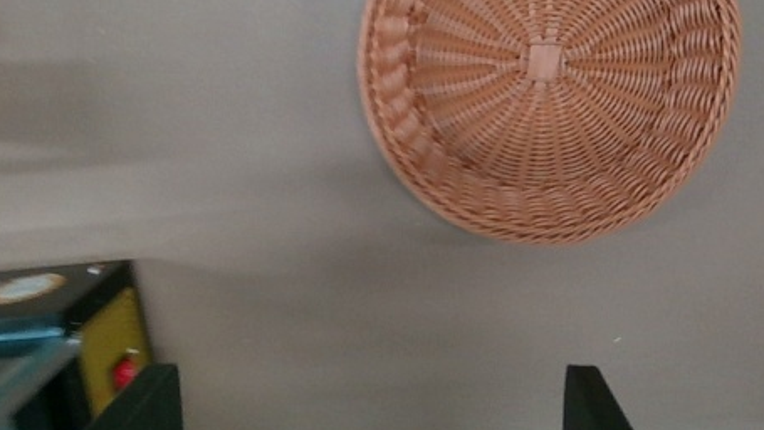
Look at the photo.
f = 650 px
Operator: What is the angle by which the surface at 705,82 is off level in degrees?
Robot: 52 degrees
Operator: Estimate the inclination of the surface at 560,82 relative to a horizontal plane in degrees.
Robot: 1 degree
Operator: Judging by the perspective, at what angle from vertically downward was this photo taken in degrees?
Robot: 18 degrees
